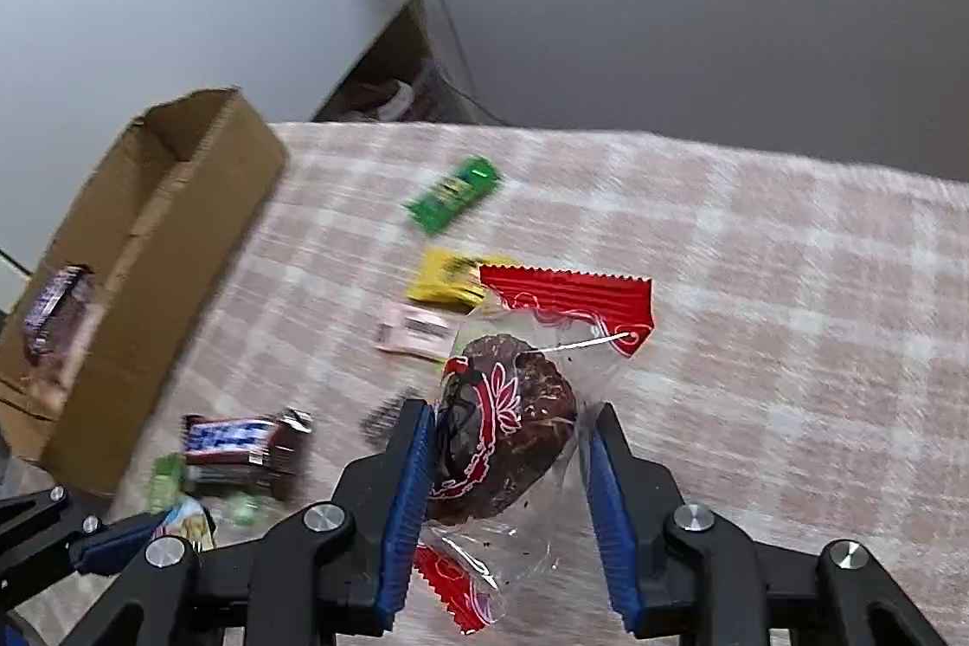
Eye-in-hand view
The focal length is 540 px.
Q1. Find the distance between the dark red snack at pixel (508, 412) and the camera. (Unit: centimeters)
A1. About 10.0 cm from the camera.

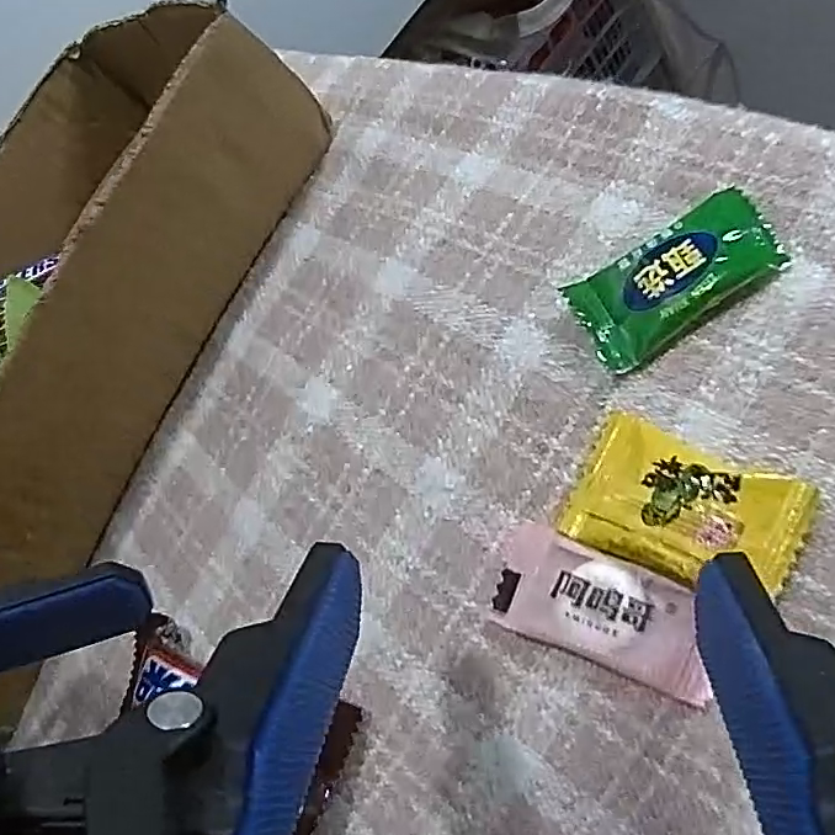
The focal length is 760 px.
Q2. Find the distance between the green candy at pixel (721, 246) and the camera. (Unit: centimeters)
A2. About 15.5 cm from the camera.

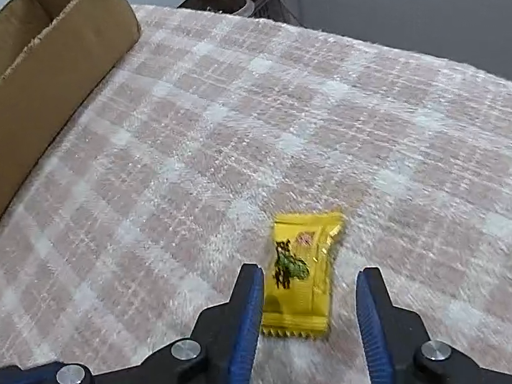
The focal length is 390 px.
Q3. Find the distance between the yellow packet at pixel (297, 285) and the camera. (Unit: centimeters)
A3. About 13.1 cm from the camera.

